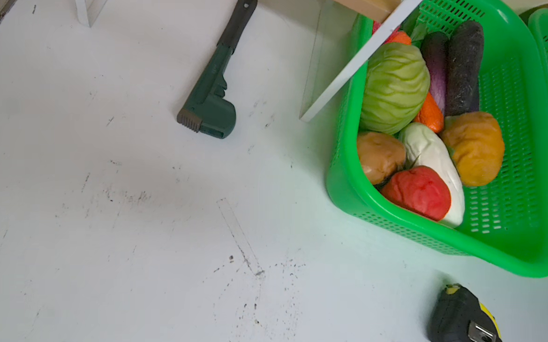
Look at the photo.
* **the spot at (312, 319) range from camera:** 329 millimetres
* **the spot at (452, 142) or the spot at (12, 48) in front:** The spot at (12, 48)
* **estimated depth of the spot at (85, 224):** 275 millimetres
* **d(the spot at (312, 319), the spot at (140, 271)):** 181 millimetres
